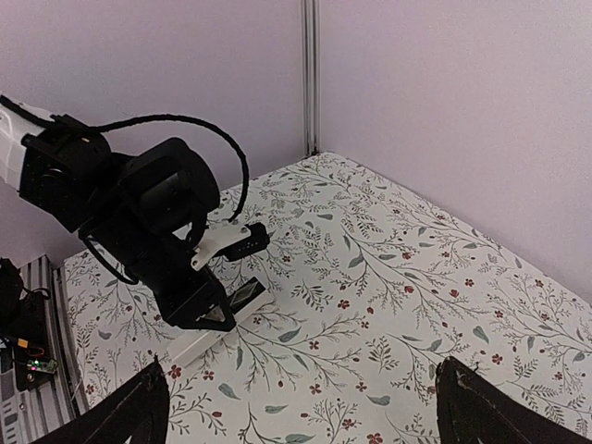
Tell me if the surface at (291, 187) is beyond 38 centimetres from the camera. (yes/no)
Yes
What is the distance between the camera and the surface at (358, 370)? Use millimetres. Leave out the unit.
353
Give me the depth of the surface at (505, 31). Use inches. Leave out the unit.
14.4
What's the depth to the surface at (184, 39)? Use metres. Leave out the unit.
0.529
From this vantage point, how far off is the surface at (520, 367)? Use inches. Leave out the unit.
12.6
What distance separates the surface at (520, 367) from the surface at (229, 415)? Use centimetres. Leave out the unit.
38.0
